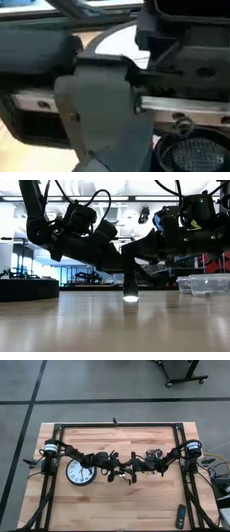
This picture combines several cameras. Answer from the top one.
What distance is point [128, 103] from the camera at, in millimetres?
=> 137 millimetres.
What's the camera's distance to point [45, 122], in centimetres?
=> Estimated at 17.8 centimetres.
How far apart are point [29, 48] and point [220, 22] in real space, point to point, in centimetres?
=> It's about 8.1 centimetres.
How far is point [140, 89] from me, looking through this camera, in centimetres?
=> Approximately 14.7 centimetres.
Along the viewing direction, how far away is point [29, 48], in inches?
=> Approximately 6.1 inches.
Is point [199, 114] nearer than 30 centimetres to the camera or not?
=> Yes.
